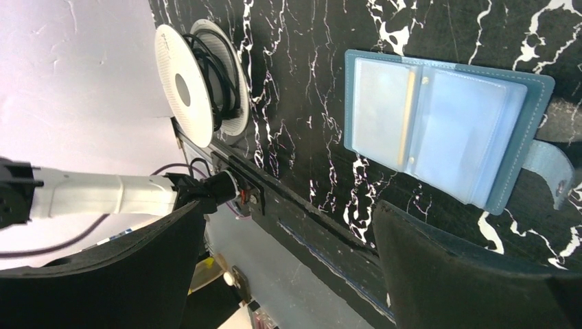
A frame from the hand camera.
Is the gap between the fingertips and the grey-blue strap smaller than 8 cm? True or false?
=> False
